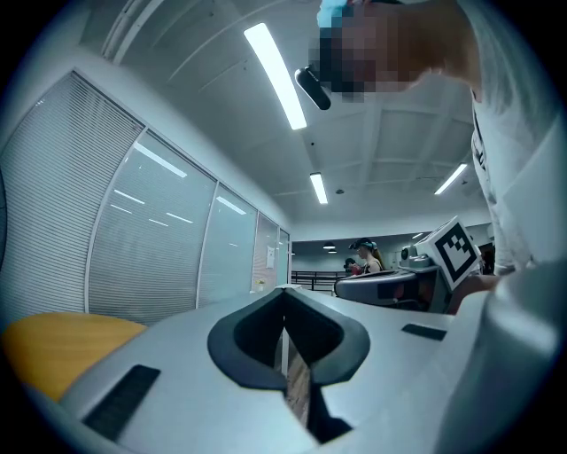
Q1. Tell me if pixel (373, 230) is beyond 9 metres from the camera. Return a boolean.
A1. False

Q2. Quick one: depth of pixel (250, 237)? No need to be exact. Answer in a sentence.
A2. It's roughly 2.3 metres from the lens.

Q3. Could you check if pixel (230, 266) is closer to the camera than 2.4 metres? Return a boolean.
A3. True

Q4. So how far away from us is pixel (352, 233) in this picture? No need to be exact. Answer in a sentence.
A4. The depth is 3.6 metres.

Q5. Estimate the camera's range to pixel (362, 225). No need to be exact. Tell me briefly.
A5. Somewhere near 3.6 metres.

Q6. Work out how far pixel (356, 204) is from the camera's viewpoint. No need to be exact. Answer in a sentence.
A6. It's about 3.8 metres away.

